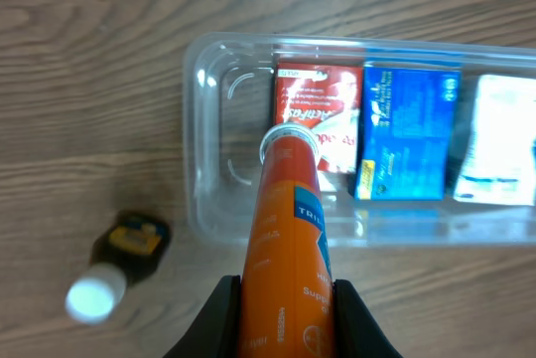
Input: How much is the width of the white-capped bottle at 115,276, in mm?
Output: 42 millimeters.
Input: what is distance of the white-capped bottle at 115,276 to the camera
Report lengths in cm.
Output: 21.7 centimeters.
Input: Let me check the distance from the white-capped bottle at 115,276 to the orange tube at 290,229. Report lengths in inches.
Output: 6.8 inches.
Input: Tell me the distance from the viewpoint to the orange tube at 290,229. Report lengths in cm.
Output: 9.7 centimeters.
